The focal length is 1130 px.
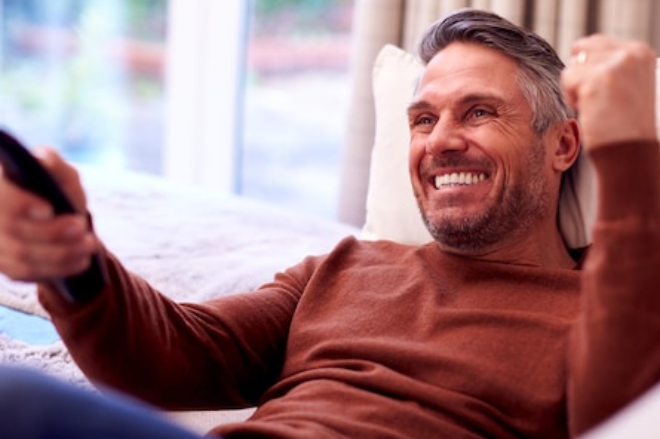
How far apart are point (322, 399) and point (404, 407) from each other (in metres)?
0.12

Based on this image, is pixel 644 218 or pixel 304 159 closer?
pixel 644 218

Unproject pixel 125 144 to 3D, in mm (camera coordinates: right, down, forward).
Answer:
(-779, -286, 4326)

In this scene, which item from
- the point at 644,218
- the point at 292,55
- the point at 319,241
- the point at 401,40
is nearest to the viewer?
the point at 644,218

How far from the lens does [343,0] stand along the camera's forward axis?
395 cm

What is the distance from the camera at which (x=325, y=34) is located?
401 centimetres

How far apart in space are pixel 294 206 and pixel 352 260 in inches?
98.7

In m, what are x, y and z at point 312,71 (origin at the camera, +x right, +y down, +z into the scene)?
(-0.06, -0.54, 4.08)

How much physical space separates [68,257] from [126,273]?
0.60ft

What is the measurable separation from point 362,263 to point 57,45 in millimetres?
2873

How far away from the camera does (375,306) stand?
5.11 feet

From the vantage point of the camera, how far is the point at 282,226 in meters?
2.31

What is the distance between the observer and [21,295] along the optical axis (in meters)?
1.98

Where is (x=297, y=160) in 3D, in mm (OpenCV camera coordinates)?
(-120, -217, 4169)

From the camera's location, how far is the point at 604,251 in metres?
1.16

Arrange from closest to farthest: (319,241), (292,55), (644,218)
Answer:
(644,218)
(319,241)
(292,55)

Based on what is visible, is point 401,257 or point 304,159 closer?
point 401,257

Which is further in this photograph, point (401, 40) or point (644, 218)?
point (401, 40)

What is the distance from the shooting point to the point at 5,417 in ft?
2.96

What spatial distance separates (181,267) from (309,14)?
2.08m

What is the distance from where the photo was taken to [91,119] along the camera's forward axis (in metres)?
4.31

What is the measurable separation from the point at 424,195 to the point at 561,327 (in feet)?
1.14

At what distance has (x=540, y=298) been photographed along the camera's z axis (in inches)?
58.5
